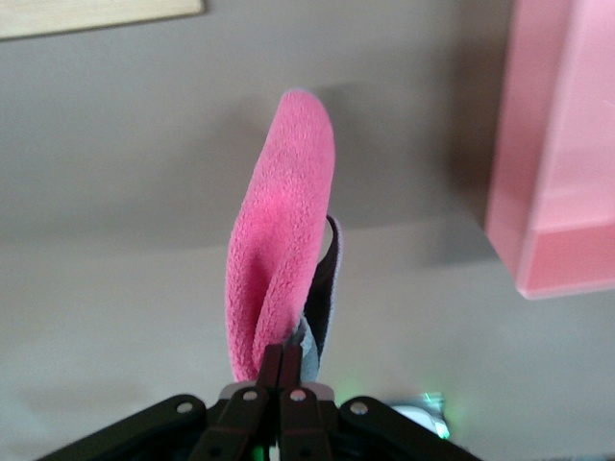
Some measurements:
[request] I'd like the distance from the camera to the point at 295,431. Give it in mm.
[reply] 94 millimeters.
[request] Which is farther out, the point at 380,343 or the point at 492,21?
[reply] The point at 380,343 is more distant.
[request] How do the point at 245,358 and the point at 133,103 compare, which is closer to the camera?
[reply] The point at 245,358 is the nearer one.
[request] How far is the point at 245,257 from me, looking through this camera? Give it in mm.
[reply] The depth is 187 millimeters.
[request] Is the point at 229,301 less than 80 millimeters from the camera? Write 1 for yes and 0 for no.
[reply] 0
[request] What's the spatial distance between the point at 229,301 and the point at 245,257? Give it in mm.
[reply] approx 23 millimeters
